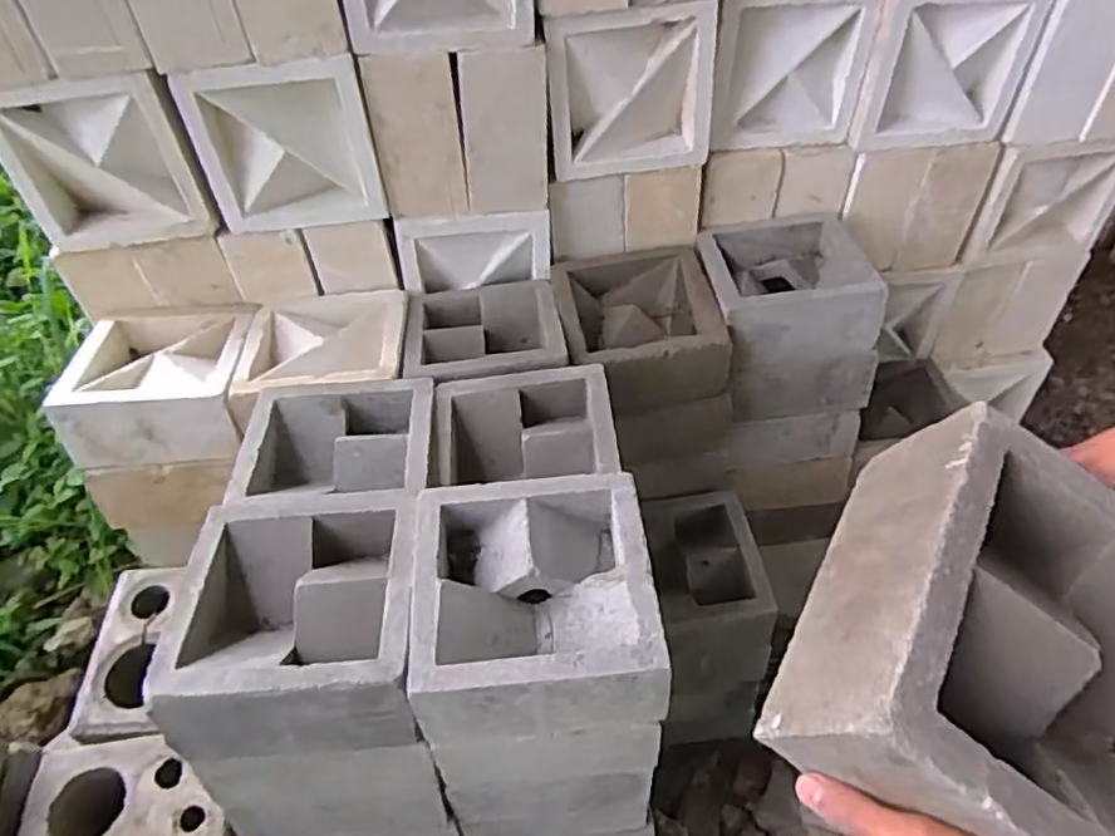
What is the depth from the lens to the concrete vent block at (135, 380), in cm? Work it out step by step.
Opposite edges: (43, 407), (228, 407)
True size across the line of sight ≈ 23.1 cm
Size in the image = 228 - 43 = 185 px
Focal length ≈ 760 px
Depth = focal length × true size / size in the image = 760 × 23.1 / 185 = 94.9 cm
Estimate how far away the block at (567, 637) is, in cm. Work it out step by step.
Opposite edges: (538, 480), (538, 733)
True size across the line of sight ≈ 22.3 cm
Size in the image = 733 - 480 = 253 px
Depth = focal length × true size / size in the image = 760 × 22.3 / 253 = 67.0 cm
